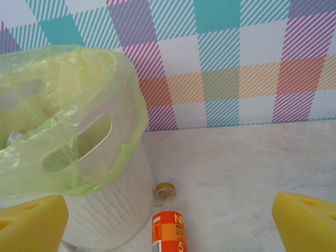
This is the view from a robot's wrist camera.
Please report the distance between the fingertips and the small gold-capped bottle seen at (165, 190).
That's about 33.9 cm.

